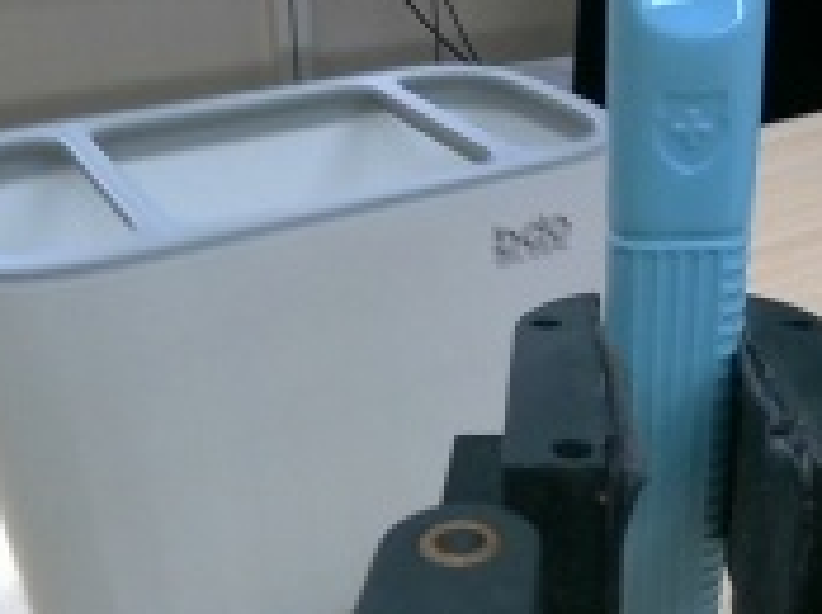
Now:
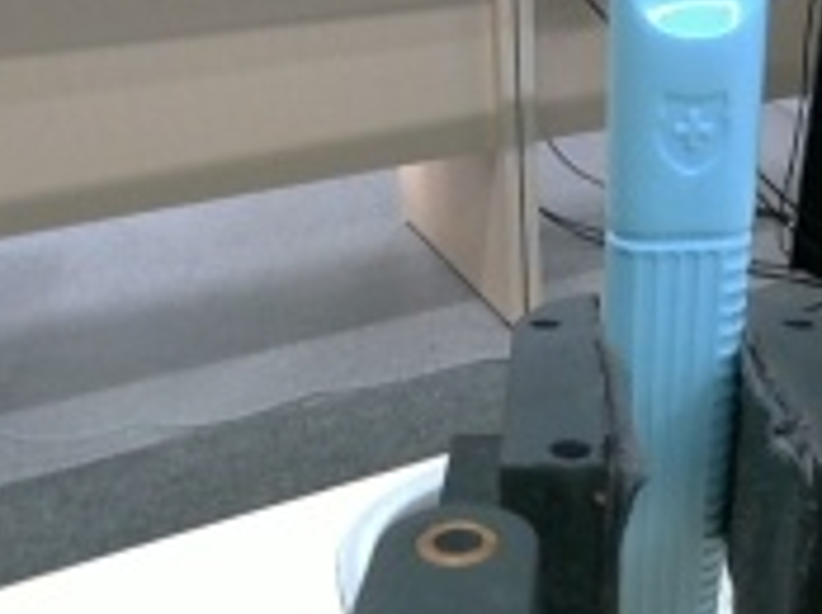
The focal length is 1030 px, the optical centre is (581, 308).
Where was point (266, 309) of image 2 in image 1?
hidden
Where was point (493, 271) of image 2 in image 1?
hidden
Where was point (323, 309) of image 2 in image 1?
hidden
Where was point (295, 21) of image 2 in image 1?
out of view
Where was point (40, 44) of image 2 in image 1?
out of view
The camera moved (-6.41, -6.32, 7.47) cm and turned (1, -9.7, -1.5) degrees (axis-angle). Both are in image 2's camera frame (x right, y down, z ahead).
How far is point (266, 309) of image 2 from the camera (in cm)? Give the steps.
Match in image 1: hidden, so can't triangulate
Estimated depth ≈ 193.7 cm
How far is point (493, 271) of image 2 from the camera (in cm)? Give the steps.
Match in image 1: hidden, so can't triangulate
Estimated depth ≈ 187.0 cm
